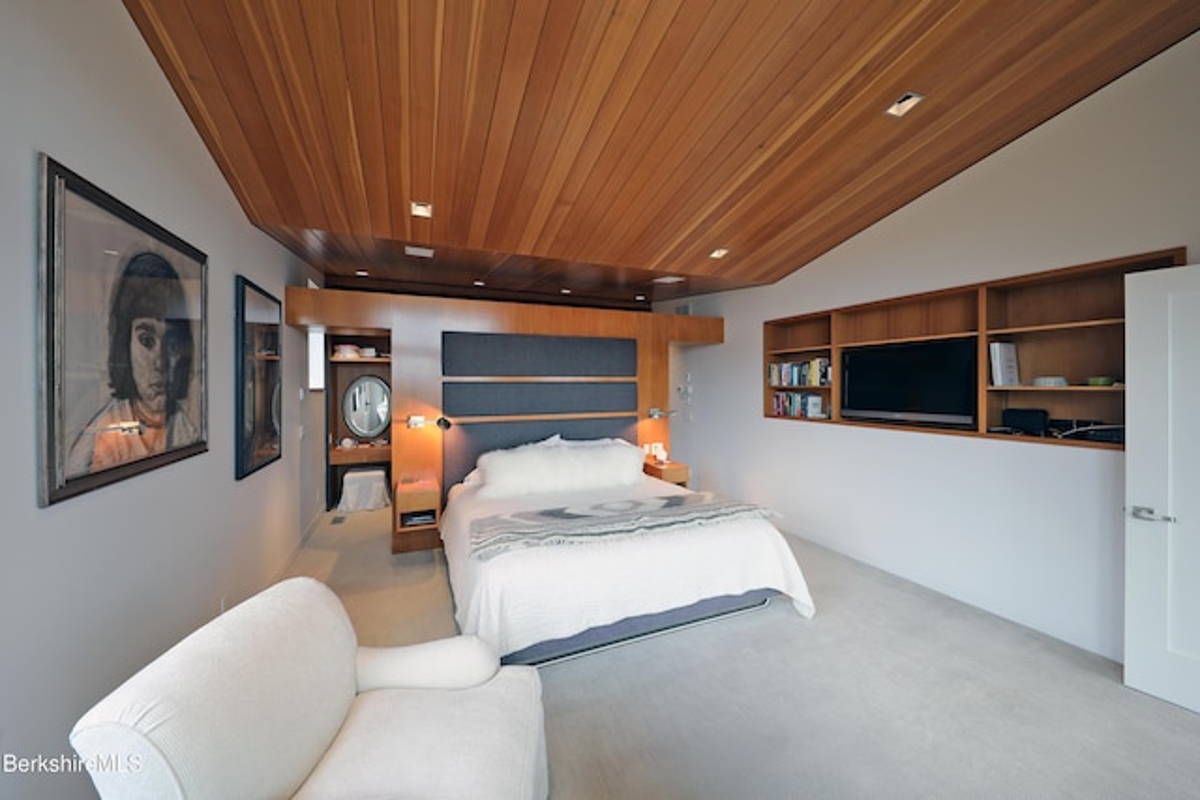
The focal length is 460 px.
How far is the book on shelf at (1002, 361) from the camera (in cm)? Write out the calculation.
Opposite edges: (1002, 341), (1005, 386)
Physical span ≈ 29.0 cm
Span in pixels = sqrt((1005 - 1002)^2 + (386 - 341)^2) = 45 px
Distance from the camera = focal length * physical span / span in pixels = 460 * 29.0 / 45 = 296.4 cm
